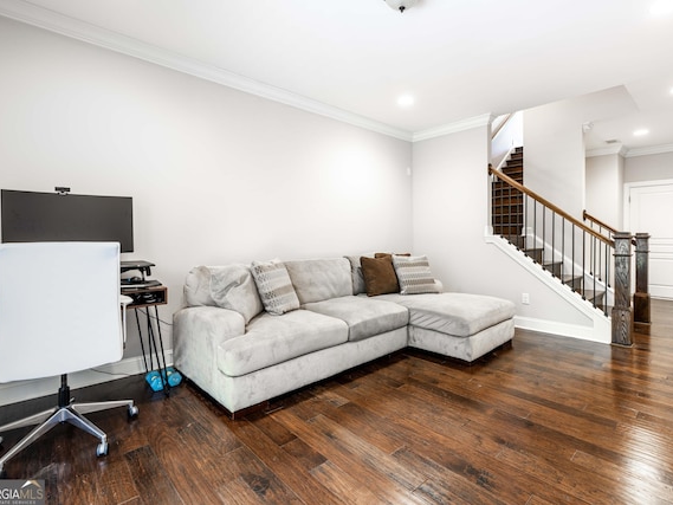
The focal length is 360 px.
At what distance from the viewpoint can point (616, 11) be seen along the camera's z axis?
2.34 metres

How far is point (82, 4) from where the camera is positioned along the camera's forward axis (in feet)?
7.87

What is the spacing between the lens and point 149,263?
2.86 metres

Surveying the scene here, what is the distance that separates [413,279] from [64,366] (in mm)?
3012

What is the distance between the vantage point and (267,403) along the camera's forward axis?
7.89 feet

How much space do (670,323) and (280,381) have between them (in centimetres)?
487

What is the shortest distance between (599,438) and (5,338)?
9.86 feet

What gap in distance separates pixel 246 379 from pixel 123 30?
2618 mm

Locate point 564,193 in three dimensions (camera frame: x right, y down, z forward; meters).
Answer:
(3.21, -0.83, 5.03)

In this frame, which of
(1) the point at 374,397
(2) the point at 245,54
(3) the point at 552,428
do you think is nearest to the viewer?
(3) the point at 552,428

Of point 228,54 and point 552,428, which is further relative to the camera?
point 228,54

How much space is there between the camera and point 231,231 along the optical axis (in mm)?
3429

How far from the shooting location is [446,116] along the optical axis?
4.48 meters

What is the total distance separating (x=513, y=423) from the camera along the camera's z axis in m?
2.09

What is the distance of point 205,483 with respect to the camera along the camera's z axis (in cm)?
164

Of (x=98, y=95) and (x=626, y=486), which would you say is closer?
(x=626, y=486)

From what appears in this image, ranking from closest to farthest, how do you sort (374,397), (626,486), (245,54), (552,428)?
(626,486) < (552,428) < (374,397) < (245,54)

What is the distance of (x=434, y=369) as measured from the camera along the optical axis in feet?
9.80

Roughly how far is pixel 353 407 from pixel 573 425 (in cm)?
129

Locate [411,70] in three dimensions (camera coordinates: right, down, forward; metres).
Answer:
(0.67, -1.63, 3.25)

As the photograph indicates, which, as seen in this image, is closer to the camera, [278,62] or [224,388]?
[224,388]

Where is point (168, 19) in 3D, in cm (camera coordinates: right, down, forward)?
(-115, -160, 254)

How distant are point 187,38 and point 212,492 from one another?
2950 millimetres
